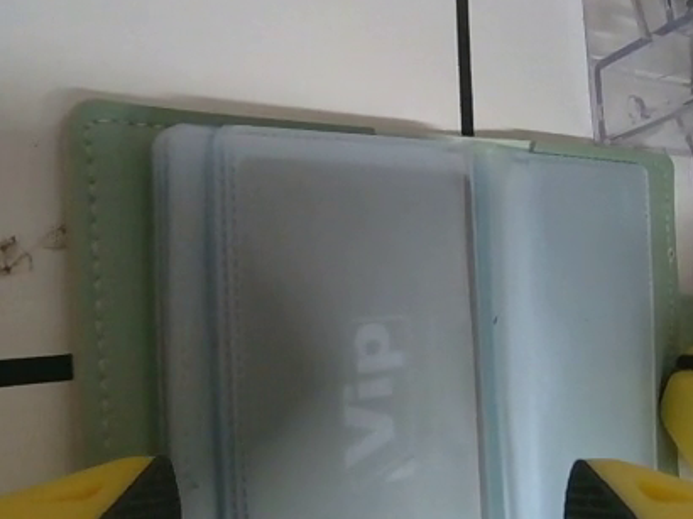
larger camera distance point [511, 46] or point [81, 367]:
point [511, 46]
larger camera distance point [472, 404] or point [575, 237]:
point [575, 237]
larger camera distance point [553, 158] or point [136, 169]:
point [553, 158]
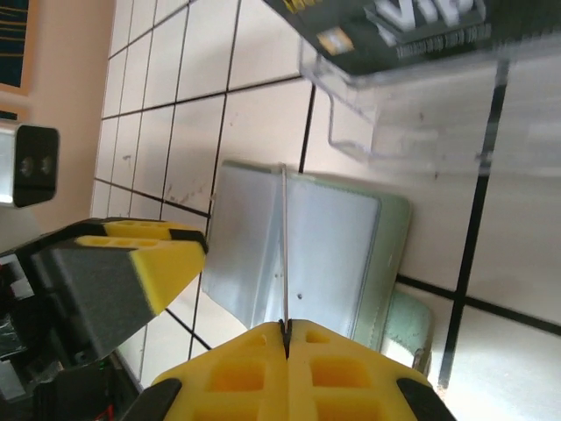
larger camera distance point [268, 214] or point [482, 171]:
point [268, 214]
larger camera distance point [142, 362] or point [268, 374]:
point [142, 362]
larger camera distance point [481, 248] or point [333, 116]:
point [333, 116]
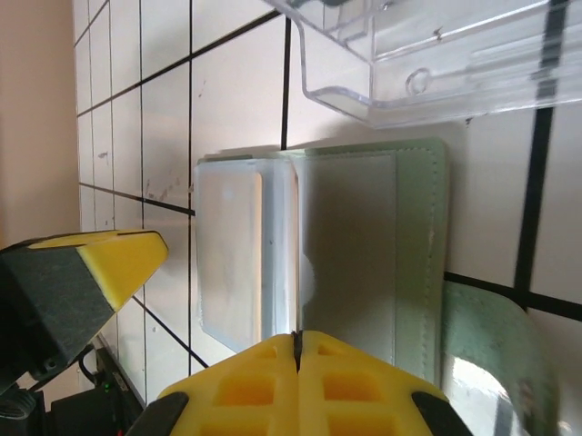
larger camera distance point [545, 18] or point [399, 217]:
point [399, 217]
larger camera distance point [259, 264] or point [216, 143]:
point [216, 143]
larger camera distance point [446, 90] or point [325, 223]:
point [325, 223]
